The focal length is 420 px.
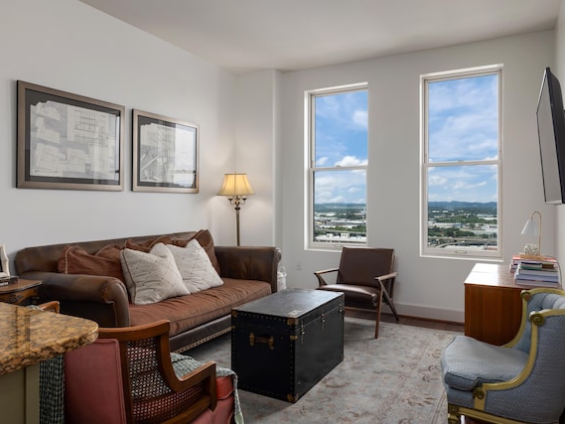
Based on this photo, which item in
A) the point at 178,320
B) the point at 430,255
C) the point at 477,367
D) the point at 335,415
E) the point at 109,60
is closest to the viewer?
the point at 477,367

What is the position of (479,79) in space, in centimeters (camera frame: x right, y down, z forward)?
(206, -138, 440)

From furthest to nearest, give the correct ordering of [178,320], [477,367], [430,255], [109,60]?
1. [430,255]
2. [109,60]
3. [178,320]
4. [477,367]

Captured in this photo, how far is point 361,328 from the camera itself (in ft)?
13.6

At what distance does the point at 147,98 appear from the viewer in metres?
4.05

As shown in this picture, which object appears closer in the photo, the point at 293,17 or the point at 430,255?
the point at 293,17

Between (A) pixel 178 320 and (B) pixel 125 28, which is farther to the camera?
(B) pixel 125 28

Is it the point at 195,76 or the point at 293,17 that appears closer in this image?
the point at 293,17

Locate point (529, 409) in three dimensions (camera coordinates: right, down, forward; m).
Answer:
(1.08, 0.86, 1.83)

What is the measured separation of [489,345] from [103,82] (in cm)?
350

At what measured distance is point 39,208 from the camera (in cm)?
311

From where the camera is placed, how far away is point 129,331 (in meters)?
1.36

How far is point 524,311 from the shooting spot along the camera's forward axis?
231 cm

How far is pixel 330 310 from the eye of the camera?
3034 millimetres

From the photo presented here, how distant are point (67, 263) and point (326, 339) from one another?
194 centimetres

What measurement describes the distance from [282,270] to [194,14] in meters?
2.92

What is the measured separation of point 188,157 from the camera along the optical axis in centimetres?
455

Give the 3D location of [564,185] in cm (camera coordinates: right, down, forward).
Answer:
(145, -14, 216)

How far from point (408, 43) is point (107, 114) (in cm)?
301

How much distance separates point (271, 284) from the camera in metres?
4.16

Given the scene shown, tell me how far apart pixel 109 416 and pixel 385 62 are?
14.5 ft

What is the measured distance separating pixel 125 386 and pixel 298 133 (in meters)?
4.21

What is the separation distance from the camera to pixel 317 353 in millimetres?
2830
